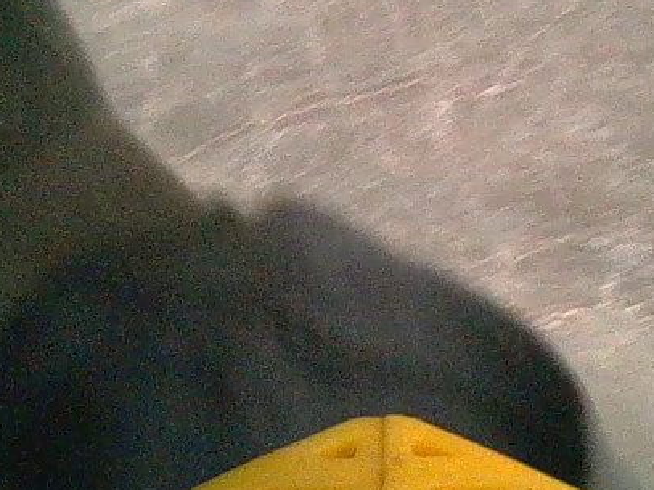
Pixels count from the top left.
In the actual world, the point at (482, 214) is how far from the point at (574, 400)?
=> Around 5.1 centimetres, point to point.
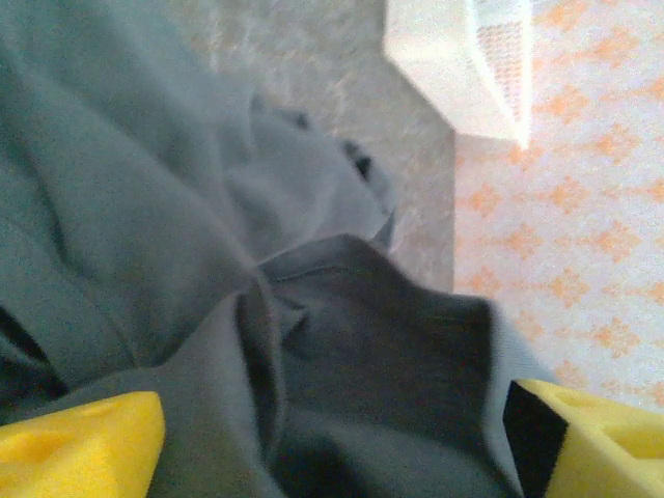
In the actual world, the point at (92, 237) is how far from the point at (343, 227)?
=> Around 14.8 centimetres, point to point.
